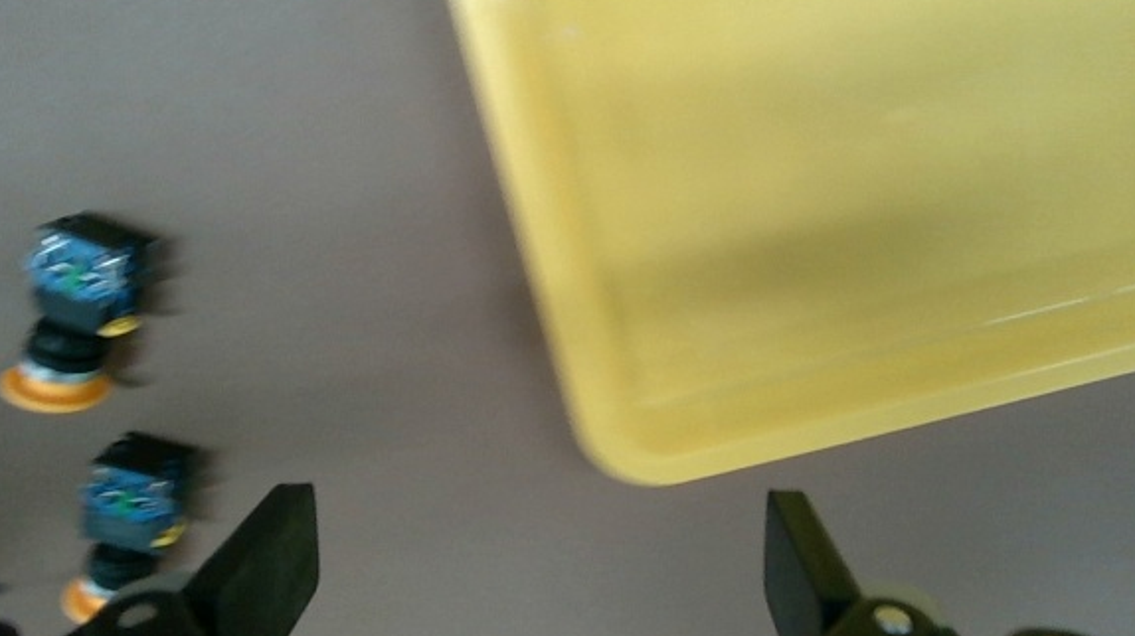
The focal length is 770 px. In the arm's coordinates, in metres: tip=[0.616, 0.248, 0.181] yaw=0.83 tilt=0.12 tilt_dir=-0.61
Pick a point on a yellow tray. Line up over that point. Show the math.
Yellow tray: at (853, 107)
Spot straight below the gripper: (561, 283)
Gap right in the picture: about 0.126 m
Gap up in the picture: about 0.068 m
Picture right, in the arm's axes = (cos(yaw), sin(yaw)) = (cos(0.83), sin(0.83)) = (0.675, 0.738)
Picture up, in the arm's axes = (-sin(yaw), cos(yaw)) = (-0.738, 0.675)
Move = gap right * picture right + gap up * picture up = 0.126 * (0.675, 0.738) + 0.068 * (-0.738, 0.675) = (0.035, 0.139) m
Target = tip + move = (0.616, 0.248) + (0.035, 0.139) = (0.651, 0.387) m
Distance to move = sqrt(0.035^2 + 0.139^2) = 0.143 m
Lined up before the move (within 0.02 m)? 0.143 >= 0.02, so no
